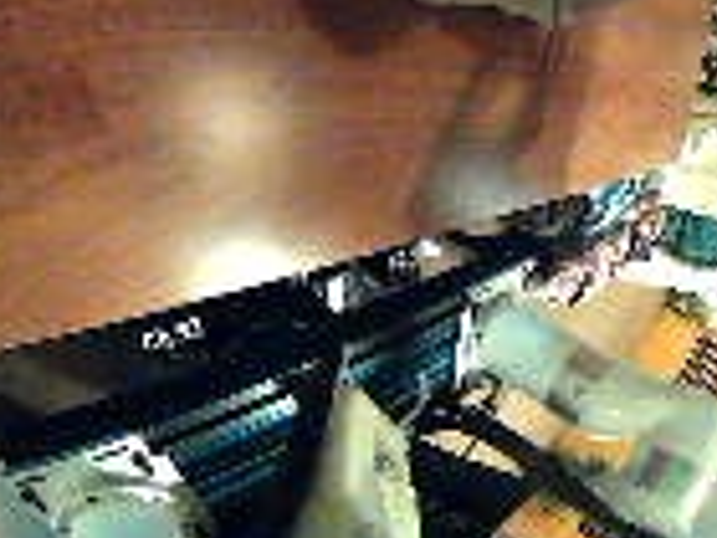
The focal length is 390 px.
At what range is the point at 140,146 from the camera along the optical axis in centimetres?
15.4

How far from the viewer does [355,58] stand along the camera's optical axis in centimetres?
18.3

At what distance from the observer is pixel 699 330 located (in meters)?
4.177

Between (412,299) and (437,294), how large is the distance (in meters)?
0.029

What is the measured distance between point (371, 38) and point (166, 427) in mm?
306

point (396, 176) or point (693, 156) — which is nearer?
point (396, 176)

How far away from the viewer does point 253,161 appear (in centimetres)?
18.4

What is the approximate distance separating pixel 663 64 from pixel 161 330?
671 millimetres

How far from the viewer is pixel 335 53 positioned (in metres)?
0.176

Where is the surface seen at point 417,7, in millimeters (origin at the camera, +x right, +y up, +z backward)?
(26, 144, -183)

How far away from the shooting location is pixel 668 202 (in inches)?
33.60

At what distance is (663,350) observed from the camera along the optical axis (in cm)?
427.9

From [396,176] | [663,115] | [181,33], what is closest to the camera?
[181,33]

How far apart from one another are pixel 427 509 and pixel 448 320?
205 mm

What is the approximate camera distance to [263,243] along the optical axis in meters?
0.208

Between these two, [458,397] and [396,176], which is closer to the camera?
[396,176]

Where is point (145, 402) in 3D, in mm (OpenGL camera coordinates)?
(-173, -109, -297)

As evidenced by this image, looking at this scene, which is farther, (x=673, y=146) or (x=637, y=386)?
(x=673, y=146)

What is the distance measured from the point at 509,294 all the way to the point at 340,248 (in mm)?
311

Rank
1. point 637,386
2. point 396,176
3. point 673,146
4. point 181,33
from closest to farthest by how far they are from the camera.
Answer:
point 181,33 < point 396,176 < point 637,386 < point 673,146

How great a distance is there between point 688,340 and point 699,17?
18.477 feet

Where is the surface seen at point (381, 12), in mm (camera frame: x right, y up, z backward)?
(6, 132, -175)

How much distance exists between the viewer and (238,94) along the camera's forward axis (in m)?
0.164
